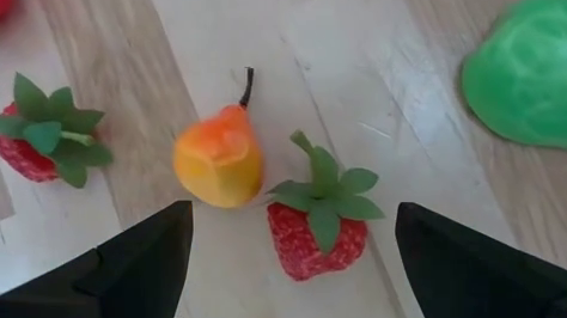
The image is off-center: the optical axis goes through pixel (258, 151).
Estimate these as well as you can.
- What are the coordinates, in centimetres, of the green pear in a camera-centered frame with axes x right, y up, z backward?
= (8.5, 2.3, -11.2)
